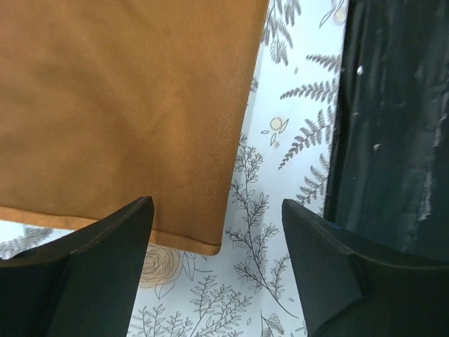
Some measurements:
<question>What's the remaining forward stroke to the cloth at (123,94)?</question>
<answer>1.8 in</answer>
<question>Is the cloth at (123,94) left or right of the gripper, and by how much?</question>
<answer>left by 2.0 in</answer>
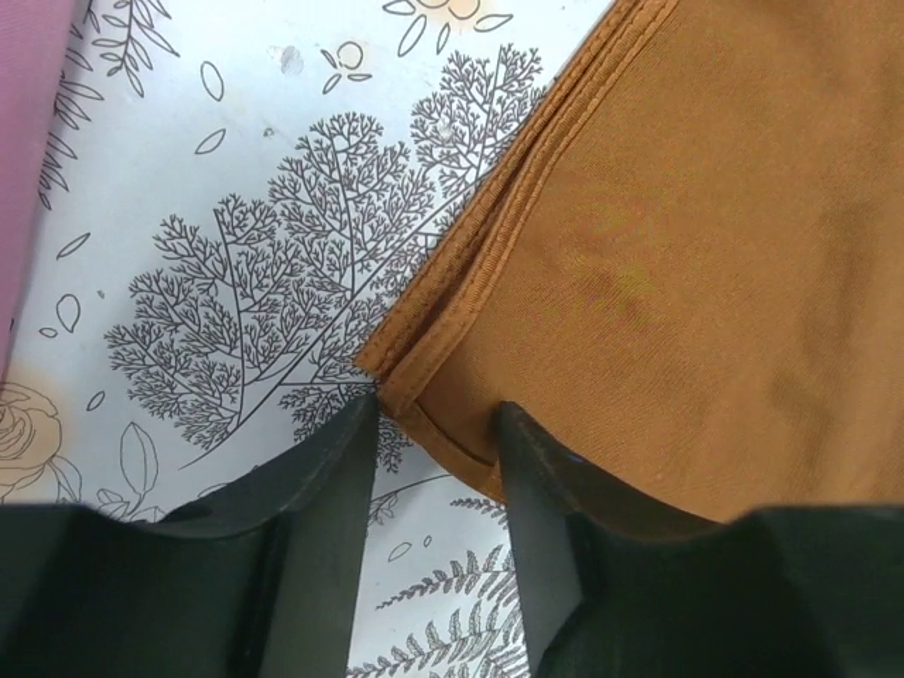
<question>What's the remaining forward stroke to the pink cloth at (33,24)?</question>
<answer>0.6 in</answer>
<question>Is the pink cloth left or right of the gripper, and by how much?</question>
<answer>left by 2.6 in</answer>
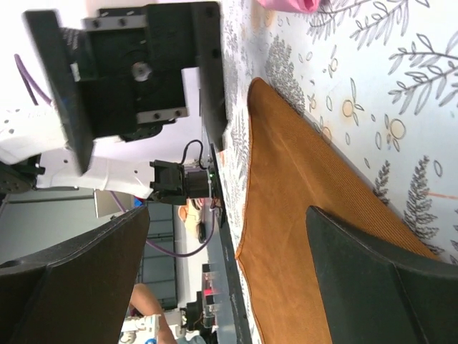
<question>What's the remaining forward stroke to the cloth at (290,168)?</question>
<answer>2.1 in</answer>
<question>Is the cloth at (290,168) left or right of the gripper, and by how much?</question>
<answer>right by 1.8 in</answer>
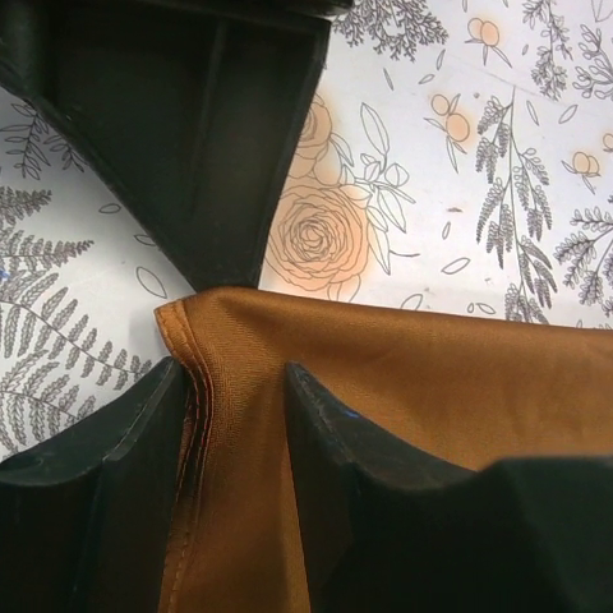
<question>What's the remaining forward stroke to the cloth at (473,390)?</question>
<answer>0.2 in</answer>
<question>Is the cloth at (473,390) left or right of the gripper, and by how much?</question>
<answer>right by 3.2 in</answer>
